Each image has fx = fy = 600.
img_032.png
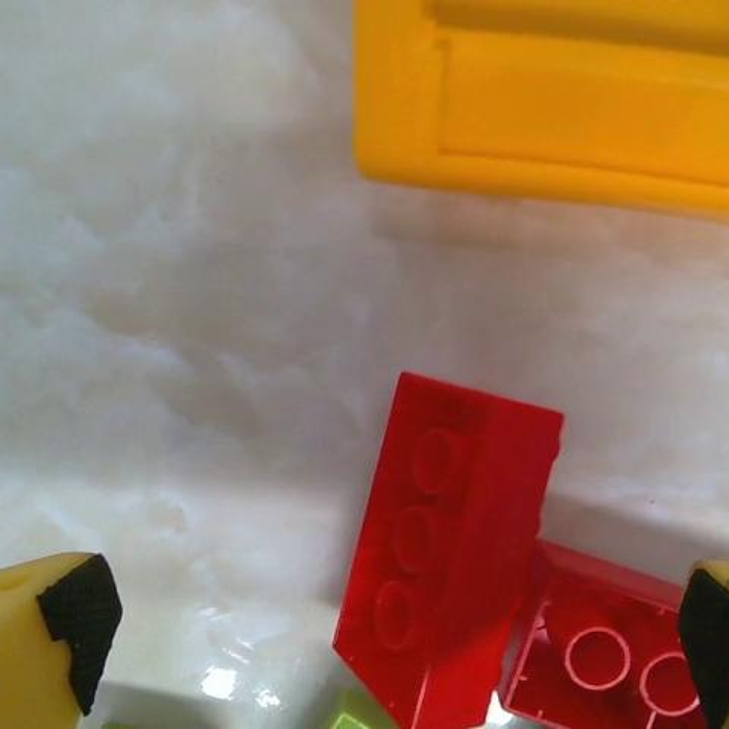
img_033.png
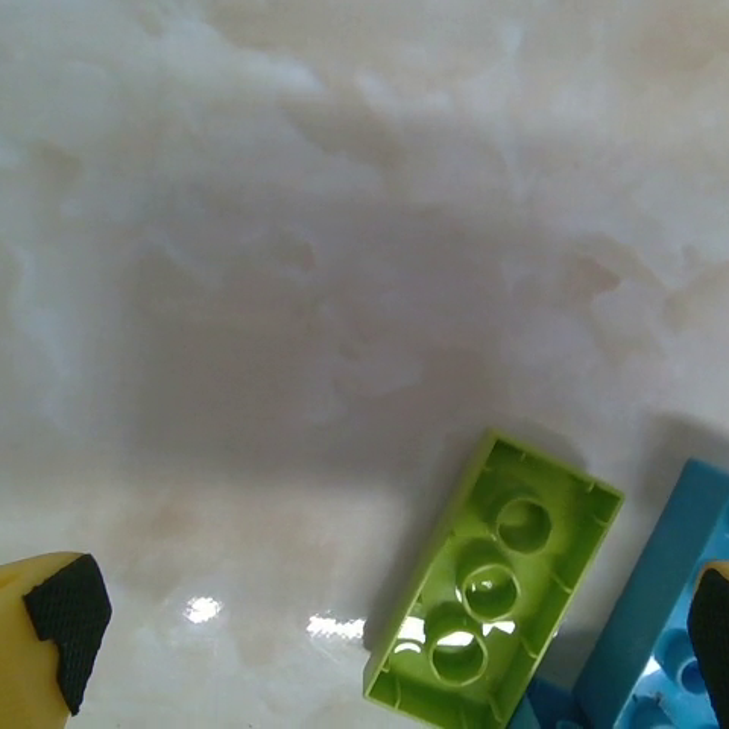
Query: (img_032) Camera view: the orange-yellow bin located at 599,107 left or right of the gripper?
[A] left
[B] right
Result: B
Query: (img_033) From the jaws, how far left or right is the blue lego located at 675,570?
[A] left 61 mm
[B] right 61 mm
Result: B
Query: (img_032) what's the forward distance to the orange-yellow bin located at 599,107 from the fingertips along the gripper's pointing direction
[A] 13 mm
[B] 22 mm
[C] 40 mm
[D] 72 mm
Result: C
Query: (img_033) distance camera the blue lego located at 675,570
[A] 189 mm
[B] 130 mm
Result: B
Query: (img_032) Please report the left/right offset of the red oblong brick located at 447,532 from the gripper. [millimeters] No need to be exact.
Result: right 9 mm
